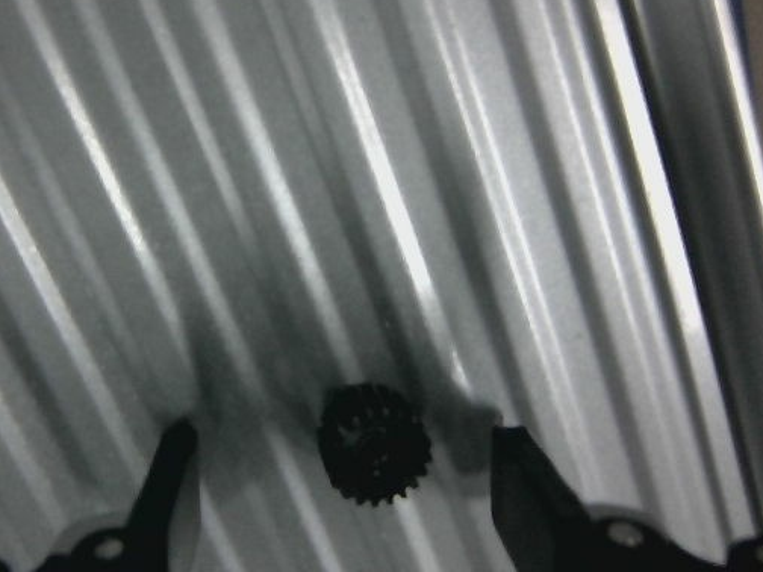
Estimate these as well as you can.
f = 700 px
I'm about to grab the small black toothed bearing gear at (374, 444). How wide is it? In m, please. 0.02
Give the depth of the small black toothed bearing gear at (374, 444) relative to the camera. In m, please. 0.14
